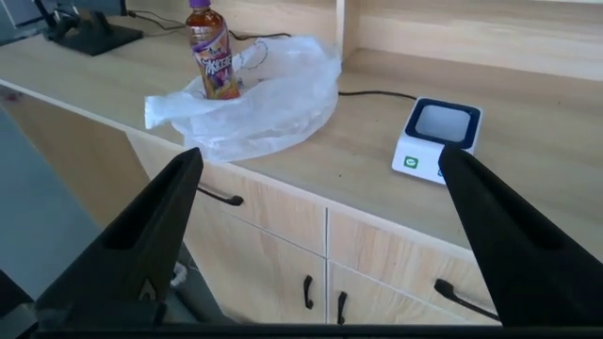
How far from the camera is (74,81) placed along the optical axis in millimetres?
708

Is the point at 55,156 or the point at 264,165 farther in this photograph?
the point at 55,156

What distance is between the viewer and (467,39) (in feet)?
2.044

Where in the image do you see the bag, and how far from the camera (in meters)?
[273,94], 0.424 meters

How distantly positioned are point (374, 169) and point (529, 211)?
1.112 ft

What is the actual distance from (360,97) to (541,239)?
49.5cm

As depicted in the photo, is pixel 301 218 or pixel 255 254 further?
pixel 255 254

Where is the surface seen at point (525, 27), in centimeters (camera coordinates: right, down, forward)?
(41.7, -26.3, 56.4)

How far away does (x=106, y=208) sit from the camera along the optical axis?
1408 millimetres

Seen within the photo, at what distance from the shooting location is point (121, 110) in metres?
0.595

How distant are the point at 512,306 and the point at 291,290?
0.634 metres

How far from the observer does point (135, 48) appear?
32.39 inches

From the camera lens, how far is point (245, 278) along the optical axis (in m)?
0.784

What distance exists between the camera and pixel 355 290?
0.506 m

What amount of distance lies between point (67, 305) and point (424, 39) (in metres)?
0.750

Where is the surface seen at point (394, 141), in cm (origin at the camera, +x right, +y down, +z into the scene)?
(14.1, -4.2, 45.8)

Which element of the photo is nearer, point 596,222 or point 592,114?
point 596,222

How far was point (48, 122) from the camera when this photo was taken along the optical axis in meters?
1.092
